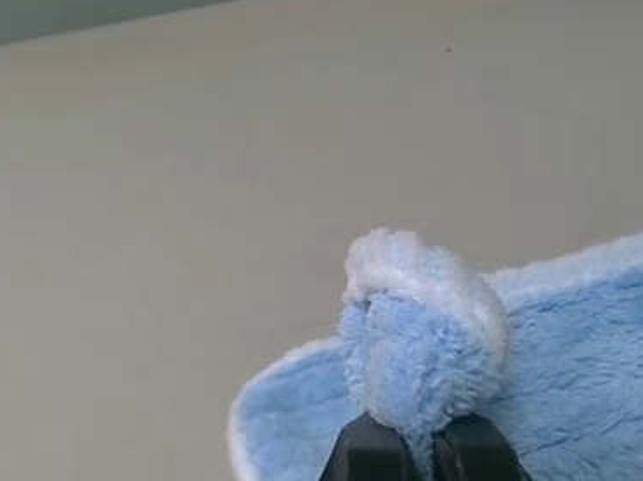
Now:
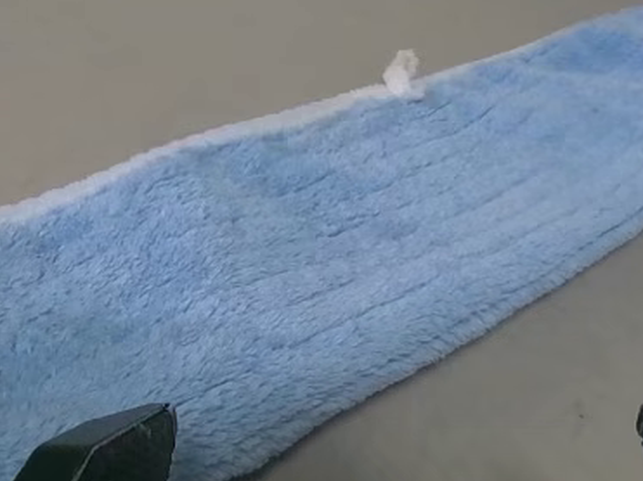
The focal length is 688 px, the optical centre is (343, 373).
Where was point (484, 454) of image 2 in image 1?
out of view
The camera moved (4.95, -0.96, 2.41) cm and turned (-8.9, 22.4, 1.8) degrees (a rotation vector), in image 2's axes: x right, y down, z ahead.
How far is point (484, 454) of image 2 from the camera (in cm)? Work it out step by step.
Same point in image 1: out of view, so can't triangulate
Estimated depth ≈ 17.0 cm
